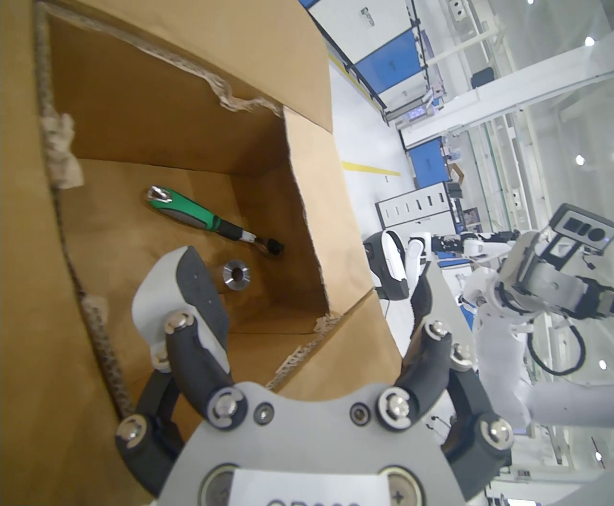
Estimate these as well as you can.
Question: how far away is the spot at (309, 395) from the camera in this shot
Use a full sentence.
Answer: From the viewpoint of this photo, the spot at (309, 395) is 16.8 cm away.

Question: camera to the spot at (529, 49) distance pls
Use a full sentence.
Answer: The camera is separated from the spot at (529, 49) by 366.8 cm.

Question: What's the distance between the spot at (529, 49) and the spot at (309, 395)? Use a full sentence.
Answer: The segment joining the spot at (529, 49) and the spot at (309, 395) has a length of 659.7 cm.

Question: Can you tell me whether the spot at (491, 45) or the spot at (108, 41) is closer to the camera? Use a full sentence.
Answer: Of the spot at (108, 41) and the spot at (491, 45), the one nearer the lens is the spot at (108, 41).

Question: If I'm looking through this camera, how far away is the spot at (205, 368)? Tell me briefly.
Answer: The depth of the spot at (205, 368) is 7.0 cm.

